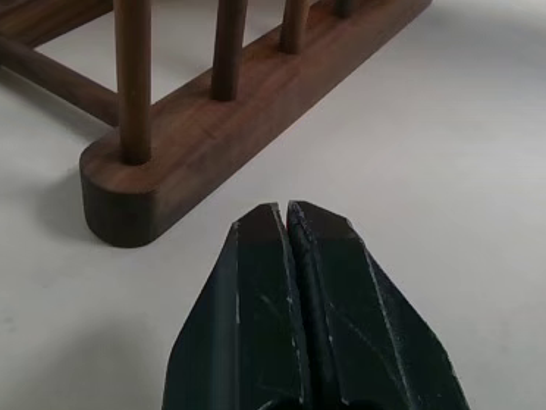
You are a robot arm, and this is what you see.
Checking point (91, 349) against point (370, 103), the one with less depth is point (91, 349).
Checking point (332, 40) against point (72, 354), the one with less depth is point (72, 354).
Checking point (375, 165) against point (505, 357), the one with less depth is point (505, 357).
